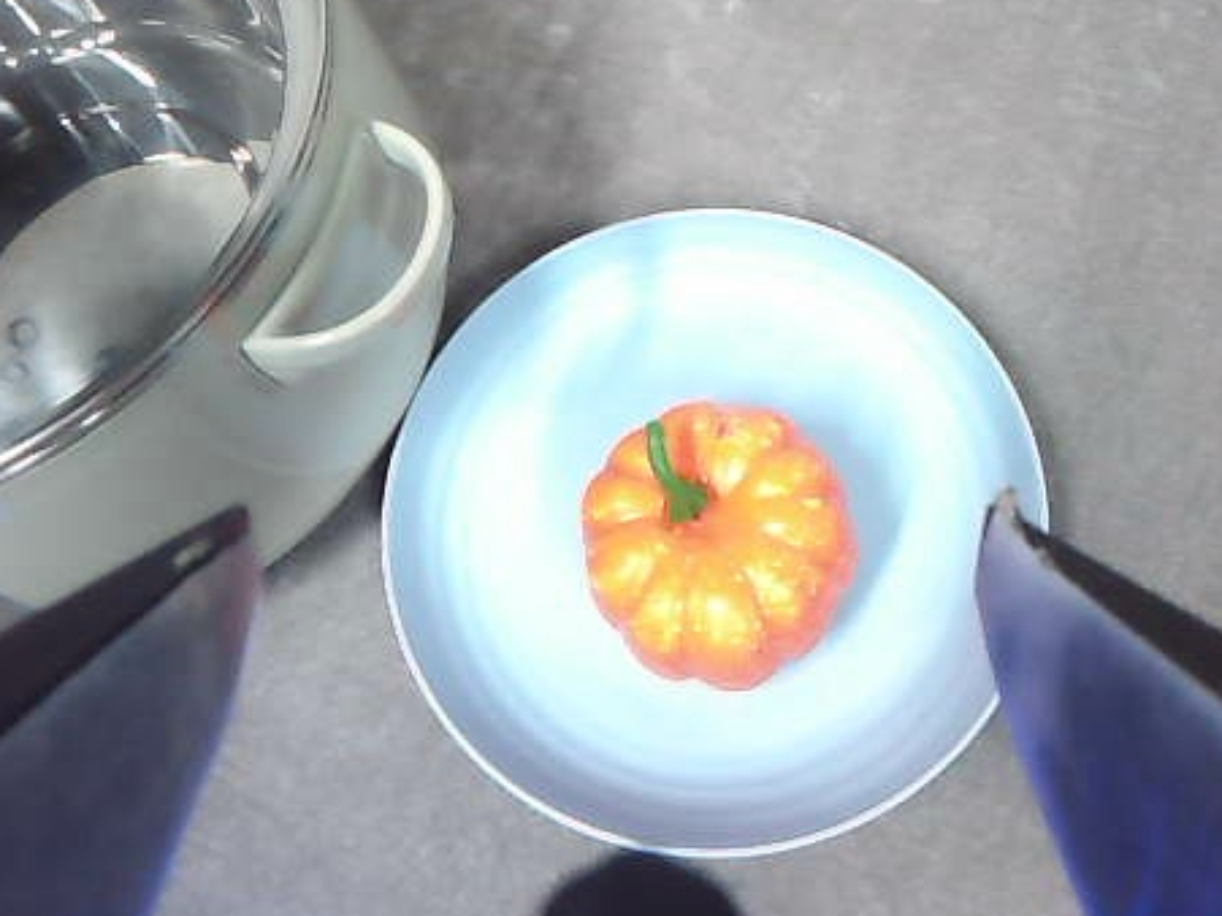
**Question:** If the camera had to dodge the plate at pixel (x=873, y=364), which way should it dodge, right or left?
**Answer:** left

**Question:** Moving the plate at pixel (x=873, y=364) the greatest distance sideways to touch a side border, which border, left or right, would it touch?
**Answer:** left

